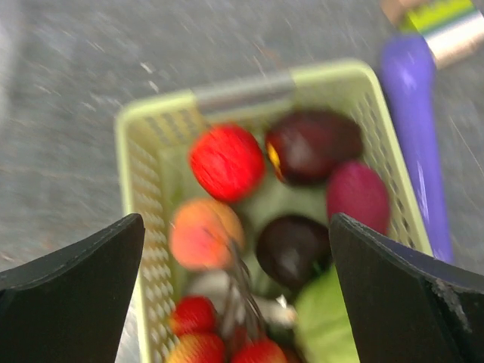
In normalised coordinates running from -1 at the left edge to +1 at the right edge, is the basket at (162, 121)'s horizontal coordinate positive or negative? Negative
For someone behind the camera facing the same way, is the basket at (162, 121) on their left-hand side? Yes
